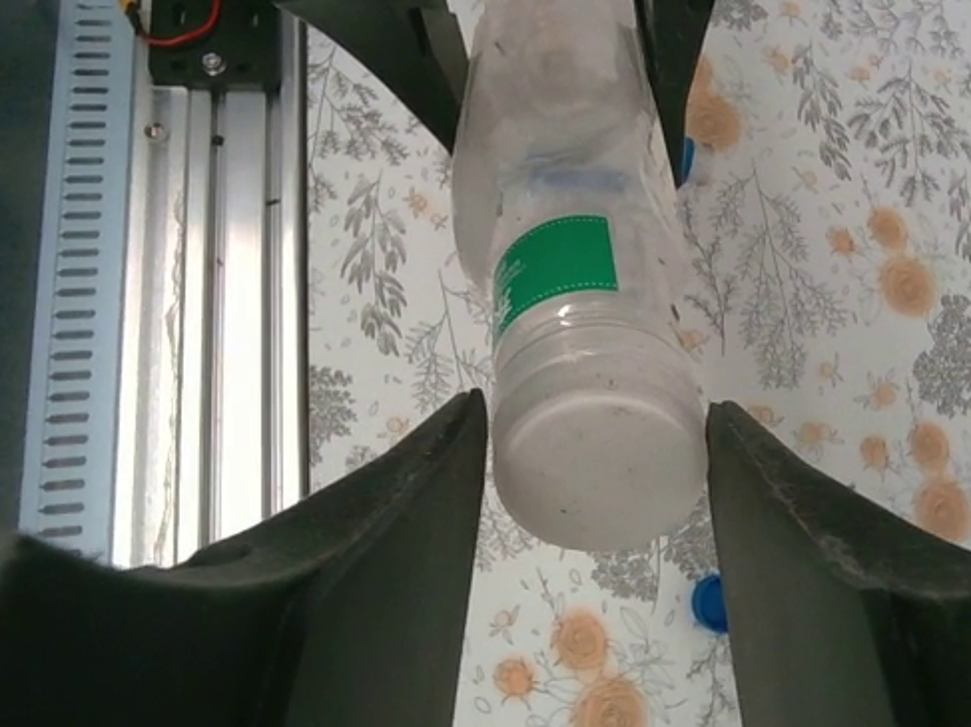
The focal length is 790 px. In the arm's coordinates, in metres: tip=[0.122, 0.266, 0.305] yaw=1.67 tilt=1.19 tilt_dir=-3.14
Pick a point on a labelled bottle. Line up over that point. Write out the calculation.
Labelled bottle: at (567, 230)
Going straight down, the gripper lands at: (594, 416)
Error right in the image ~ -0.004 m
Error up in the image ~ 0.043 m
Image right, in the arm's axes = (cos(yaw), sin(yaw)) = (cos(1.67), sin(1.67)) = (-0.099, 0.995)
Image up, in the arm's axes = (-sin(yaw), cos(yaw)) = (-0.995, -0.099)
Move = error right * image right + error up * image up = -0.004 * (-0.099, 0.995) + 0.043 * (-0.995, -0.099) = (-0.042, -0.008) m
Goal = tip + move = (0.122, 0.266) + (-0.042, -0.008) = (0.080, 0.258) m
Distance to move = sqrt((-0.042)**2 + (-0.008)**2) = 0.043 m
Lined up to begin with (within 0.02 m)? 0.043 >= 0.02, so no
